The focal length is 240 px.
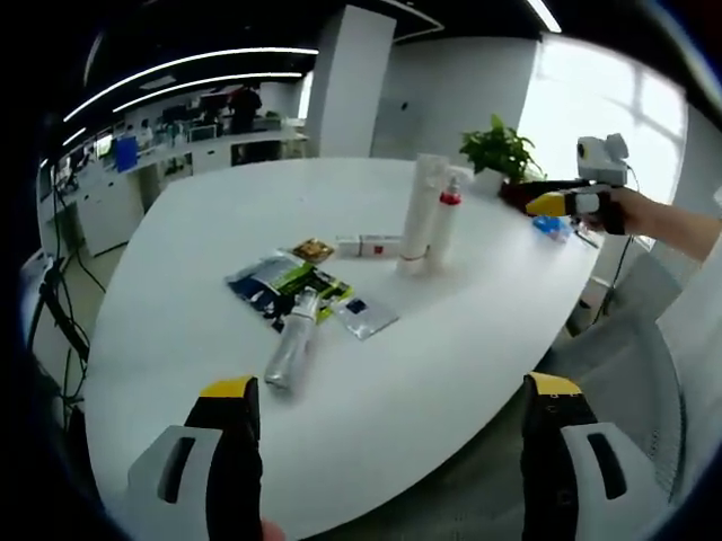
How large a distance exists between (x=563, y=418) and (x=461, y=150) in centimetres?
114.4

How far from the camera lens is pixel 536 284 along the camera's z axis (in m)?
0.428

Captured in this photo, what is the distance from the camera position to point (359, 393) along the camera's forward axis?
0.689 ft

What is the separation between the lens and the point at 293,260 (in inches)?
13.92

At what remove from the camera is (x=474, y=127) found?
213.8cm

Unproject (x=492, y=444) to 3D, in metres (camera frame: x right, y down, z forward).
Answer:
(0.109, 0.167, 0.178)

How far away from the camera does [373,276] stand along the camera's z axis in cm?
36.0

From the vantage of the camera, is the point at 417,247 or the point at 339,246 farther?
the point at 339,246

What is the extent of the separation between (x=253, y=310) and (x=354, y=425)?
0.599ft

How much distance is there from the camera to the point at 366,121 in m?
2.462

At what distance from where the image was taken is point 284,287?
0.302m

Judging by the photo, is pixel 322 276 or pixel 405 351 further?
pixel 322 276

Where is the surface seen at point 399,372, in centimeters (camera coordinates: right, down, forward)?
(1.7, 9.9, 23.7)

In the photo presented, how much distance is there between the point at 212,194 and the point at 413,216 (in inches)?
24.42

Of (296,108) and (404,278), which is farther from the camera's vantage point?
(296,108)

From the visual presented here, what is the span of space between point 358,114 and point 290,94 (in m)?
3.831

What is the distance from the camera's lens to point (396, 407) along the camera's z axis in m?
0.204
